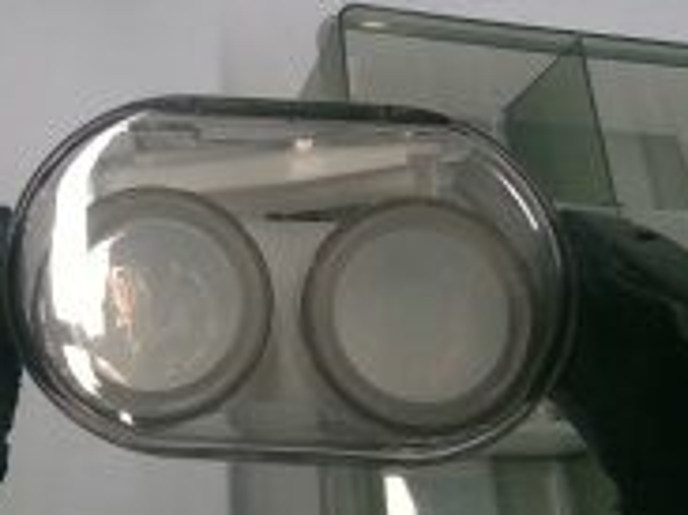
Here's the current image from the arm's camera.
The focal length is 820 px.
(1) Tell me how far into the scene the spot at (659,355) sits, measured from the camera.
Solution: 81 mm
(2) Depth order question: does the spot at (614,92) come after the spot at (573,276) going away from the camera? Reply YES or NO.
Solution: YES
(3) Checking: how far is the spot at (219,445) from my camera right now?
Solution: 81 mm
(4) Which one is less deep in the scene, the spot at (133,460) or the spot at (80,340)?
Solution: The spot at (80,340)
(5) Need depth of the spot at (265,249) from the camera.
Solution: 85 mm
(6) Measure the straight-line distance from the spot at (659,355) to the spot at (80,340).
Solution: 54 mm
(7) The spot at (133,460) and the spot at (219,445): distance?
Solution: 111 mm
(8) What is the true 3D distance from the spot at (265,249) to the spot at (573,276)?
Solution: 33 mm
